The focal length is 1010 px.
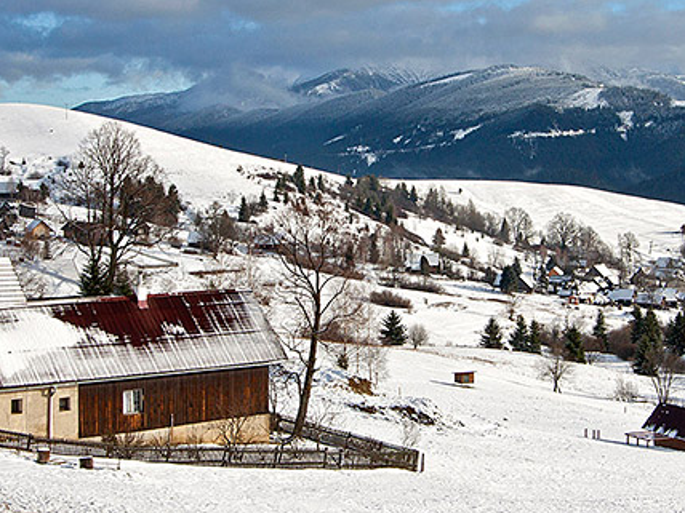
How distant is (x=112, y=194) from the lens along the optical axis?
4695 cm

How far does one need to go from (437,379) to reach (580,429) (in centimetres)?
1242

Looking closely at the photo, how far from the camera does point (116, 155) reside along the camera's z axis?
50.0 meters

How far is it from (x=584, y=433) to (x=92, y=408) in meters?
29.1

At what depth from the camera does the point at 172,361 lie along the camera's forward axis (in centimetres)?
3462

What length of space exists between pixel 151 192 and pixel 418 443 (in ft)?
92.6

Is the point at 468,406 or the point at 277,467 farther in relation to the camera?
the point at 468,406

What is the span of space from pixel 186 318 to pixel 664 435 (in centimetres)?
2892

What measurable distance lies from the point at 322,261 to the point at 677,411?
91.8ft

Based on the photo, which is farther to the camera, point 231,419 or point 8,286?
point 8,286

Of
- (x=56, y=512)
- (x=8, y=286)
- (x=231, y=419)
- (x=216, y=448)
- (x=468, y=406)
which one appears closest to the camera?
(x=56, y=512)

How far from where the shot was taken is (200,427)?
35108 mm

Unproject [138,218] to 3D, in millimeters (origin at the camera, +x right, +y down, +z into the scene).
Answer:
(-9524, -1778, 47854)

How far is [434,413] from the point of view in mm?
47717

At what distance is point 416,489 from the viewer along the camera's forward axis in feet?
98.7

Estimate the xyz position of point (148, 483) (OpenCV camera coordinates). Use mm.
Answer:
(-4954, 5803, 25869)

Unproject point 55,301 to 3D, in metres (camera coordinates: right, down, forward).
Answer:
(-10.39, 1.64, 37.07)

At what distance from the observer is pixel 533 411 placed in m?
57.9

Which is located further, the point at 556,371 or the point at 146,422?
the point at 556,371

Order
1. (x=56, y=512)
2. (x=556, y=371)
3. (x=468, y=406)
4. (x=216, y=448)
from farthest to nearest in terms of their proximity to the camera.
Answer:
(x=556, y=371), (x=468, y=406), (x=216, y=448), (x=56, y=512)

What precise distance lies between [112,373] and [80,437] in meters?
2.28

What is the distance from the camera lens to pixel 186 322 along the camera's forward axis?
1431 inches

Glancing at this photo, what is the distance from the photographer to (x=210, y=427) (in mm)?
35377
